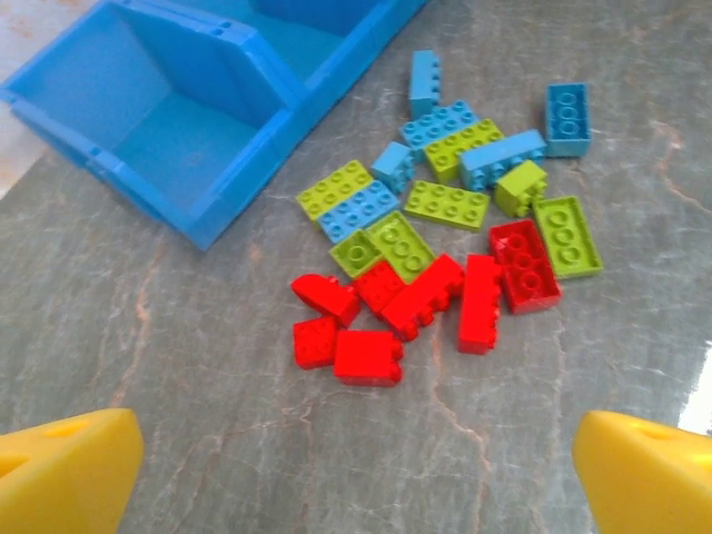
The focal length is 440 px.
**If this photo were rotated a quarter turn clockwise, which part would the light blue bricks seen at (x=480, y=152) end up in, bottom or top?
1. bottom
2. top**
1

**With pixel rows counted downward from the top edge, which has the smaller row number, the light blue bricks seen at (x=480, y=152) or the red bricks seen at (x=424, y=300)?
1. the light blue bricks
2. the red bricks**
1

